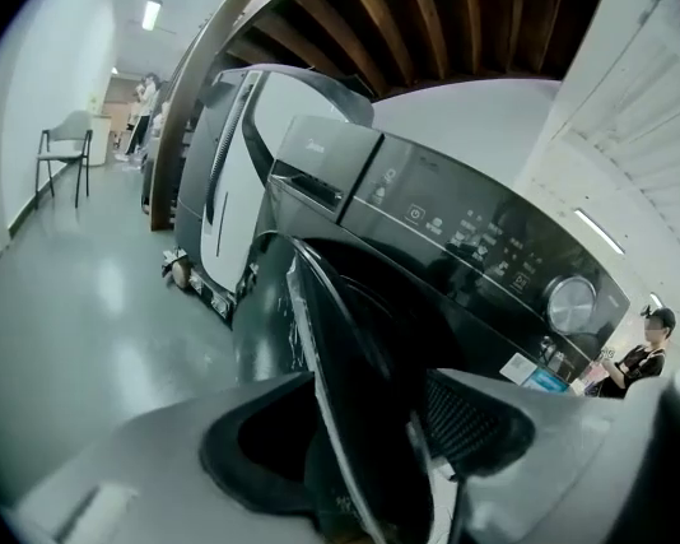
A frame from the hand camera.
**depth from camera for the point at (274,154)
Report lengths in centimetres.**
51.5 centimetres.

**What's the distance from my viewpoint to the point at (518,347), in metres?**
0.150 metres.

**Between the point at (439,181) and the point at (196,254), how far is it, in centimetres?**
88.8 centimetres.

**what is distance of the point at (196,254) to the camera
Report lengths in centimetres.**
72.3 centimetres.

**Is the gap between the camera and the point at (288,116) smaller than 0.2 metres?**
No.

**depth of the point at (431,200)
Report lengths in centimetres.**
18.4 centimetres.

